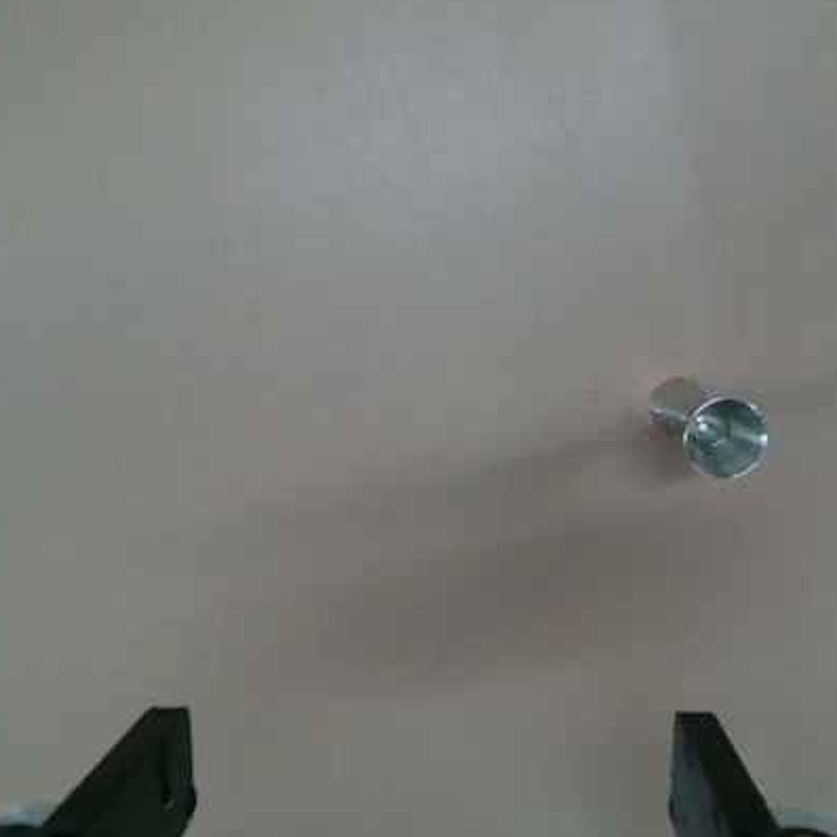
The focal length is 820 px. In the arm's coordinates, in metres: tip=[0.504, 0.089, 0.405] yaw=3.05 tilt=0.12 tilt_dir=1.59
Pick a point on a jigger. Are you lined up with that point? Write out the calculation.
Jigger: at (717, 431)
Spot straight below the gripper: (465, 383)
Gap right in the picture ≈ 0.165 m
Gap up in the picture ≈ -0.028 m
Picture right, in the arm's axes = (cos(yaw), sin(yaw)) = (cos(3.05), sin(3.05)) = (-0.996, 0.091)
Picture up, in the arm's axes = (-sin(yaw), cos(yaw)) = (-0.091, -0.996)
Move = gap right * picture right + gap up * picture up = 0.165 * (-0.996, 0.091) + (-0.028) * (-0.091, -0.996) = (-0.162, 0.043) m
Goal = tip + move = (0.504, 0.089) + (-0.162, 0.043) = (0.342, 0.132) m
Length of the move = sqrt((-0.162)^2 + 0.043^2) = 0.168 m
Lined up (within 0.02 m)? 0.168 >= 0.02, so no
